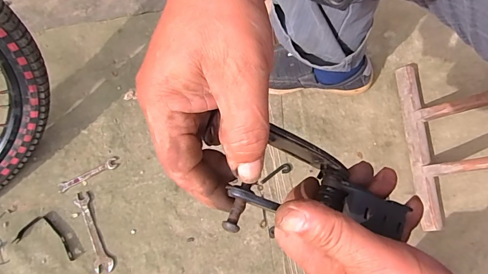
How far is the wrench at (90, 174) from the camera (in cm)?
66.3
